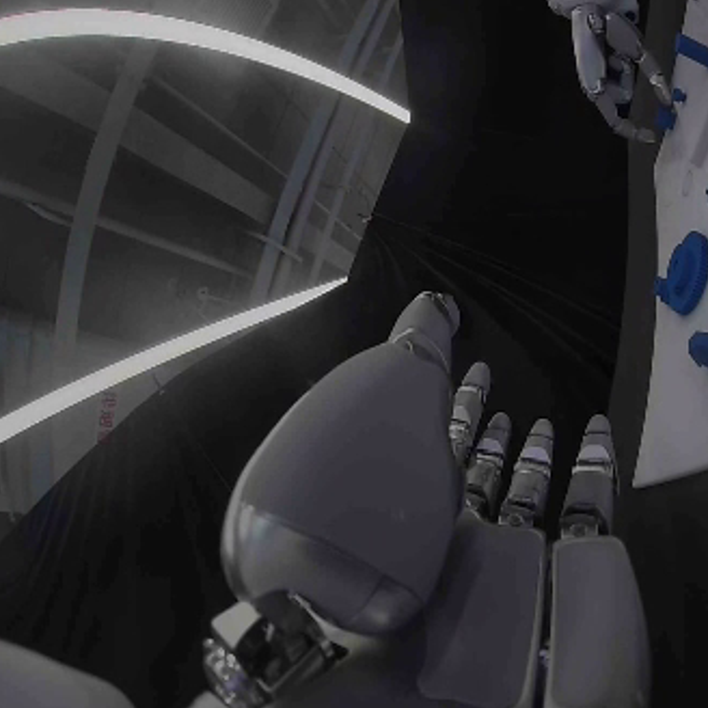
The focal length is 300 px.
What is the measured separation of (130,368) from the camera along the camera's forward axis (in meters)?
1.205

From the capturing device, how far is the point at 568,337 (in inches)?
30.71

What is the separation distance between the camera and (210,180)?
172.6 centimetres

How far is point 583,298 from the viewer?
810 mm

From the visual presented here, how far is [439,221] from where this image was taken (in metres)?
1.204

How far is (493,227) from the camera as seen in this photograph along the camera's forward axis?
104.4cm
